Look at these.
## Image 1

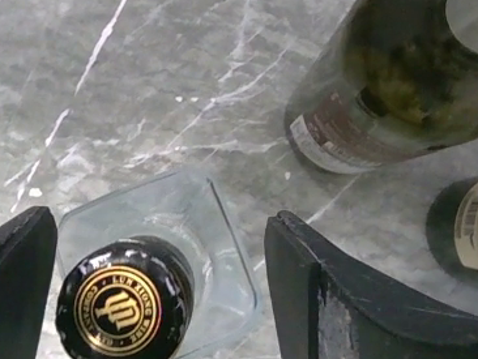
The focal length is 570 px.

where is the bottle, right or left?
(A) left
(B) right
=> B
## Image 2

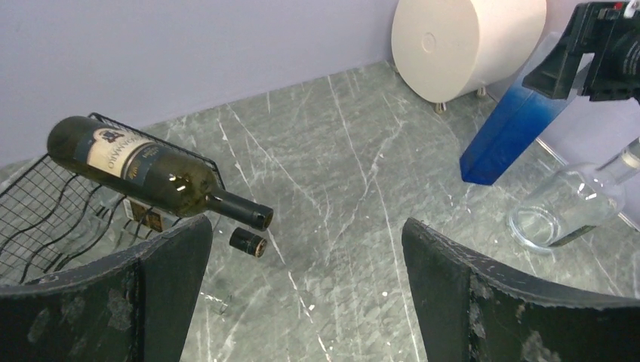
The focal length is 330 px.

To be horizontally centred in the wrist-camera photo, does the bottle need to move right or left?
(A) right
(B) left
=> A
